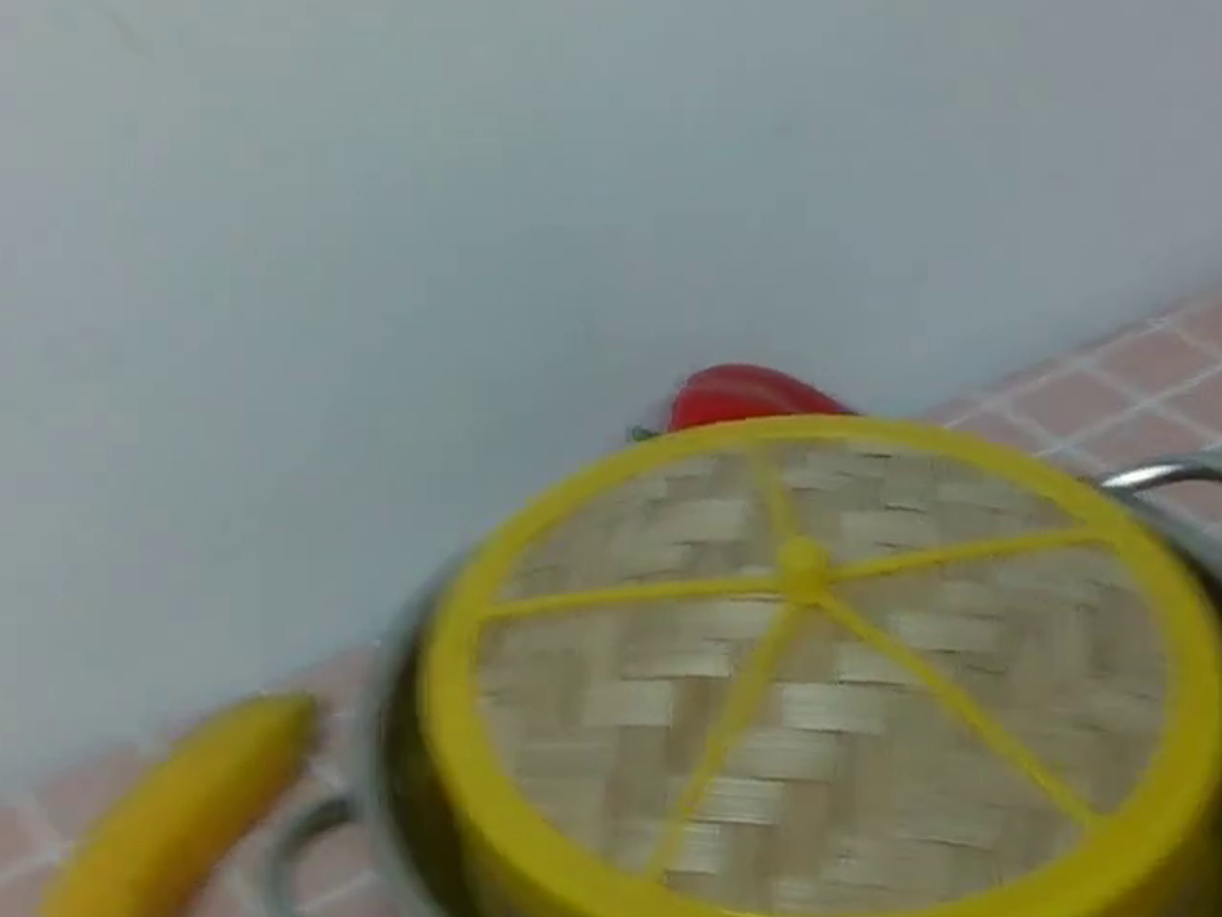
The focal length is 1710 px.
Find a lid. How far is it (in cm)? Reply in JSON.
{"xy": [833, 682], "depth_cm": 43.1}
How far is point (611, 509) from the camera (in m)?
0.495
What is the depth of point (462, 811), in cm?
43.1
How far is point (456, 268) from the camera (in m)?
0.597
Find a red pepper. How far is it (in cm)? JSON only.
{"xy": [733, 392], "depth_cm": 60.7}
